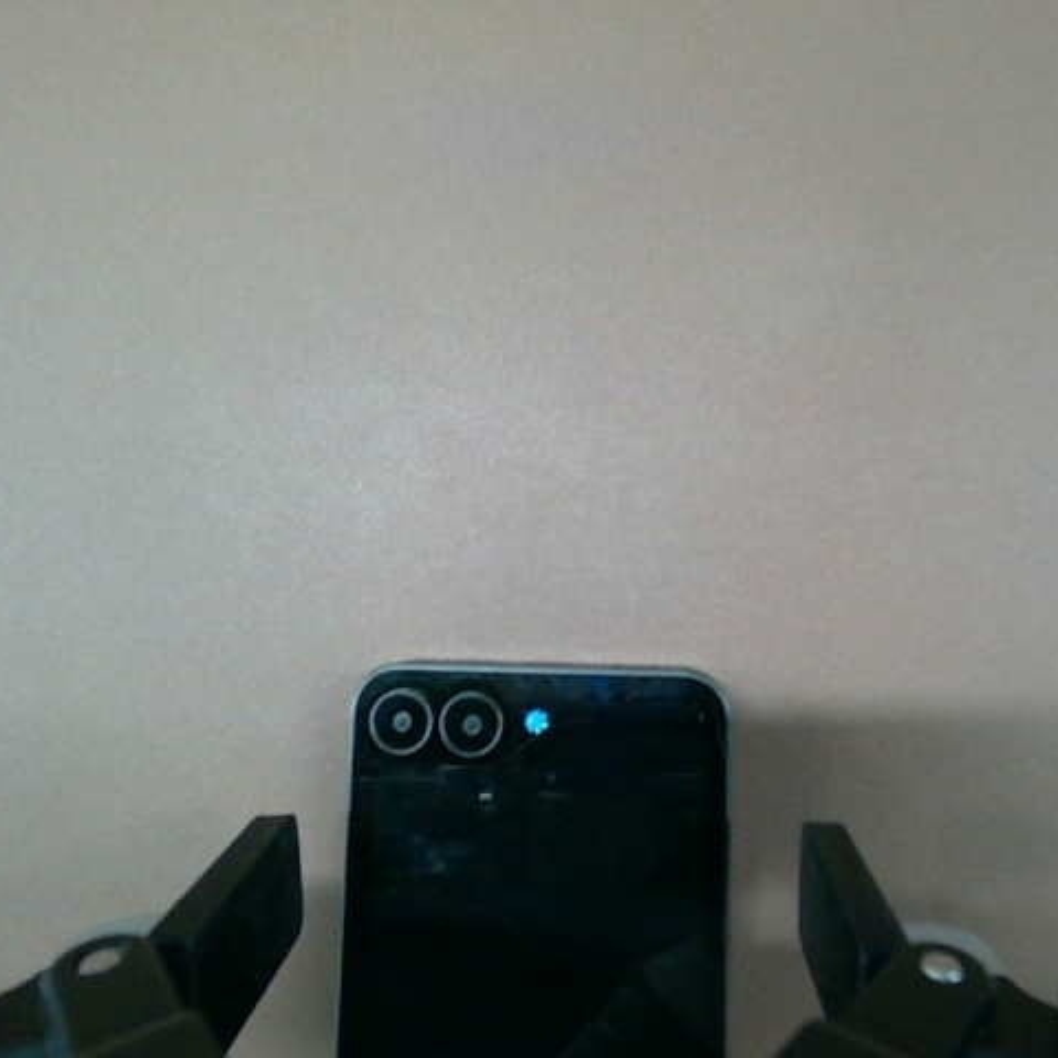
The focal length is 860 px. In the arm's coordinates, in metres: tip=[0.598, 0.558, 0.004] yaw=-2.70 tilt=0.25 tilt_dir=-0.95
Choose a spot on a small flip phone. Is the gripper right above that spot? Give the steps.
Small flip phone: at (538, 882)
Spot straight below the gripper: (557, 842)
Error right in the picture ≈ -0.003 m
Error up in the picture ≈ -0.006 m
Picture right, in the arm's axes = (cos(yaw), sin(yaw)) = (cos(-2.70), sin(-2.70)) = (-0.904, -0.427)
Picture up, in the arm's axes = (-sin(yaw), cos(yaw)) = (0.427, -0.904)
Move = error right × picture right + error up × picture up = -0.003 × (-0.904, -0.427) + (-0.006) × (0.427, -0.904) = (0.000, 0.007) m
Goal = tip + move = (0.598, 0.558) + (0.000, 0.007) = (0.598, 0.565) m
Length of the move = √(0.000² + 0.007²) = 0.007 m
Lined up (within 0.02 m)? 0.007 < 0.02, so yes
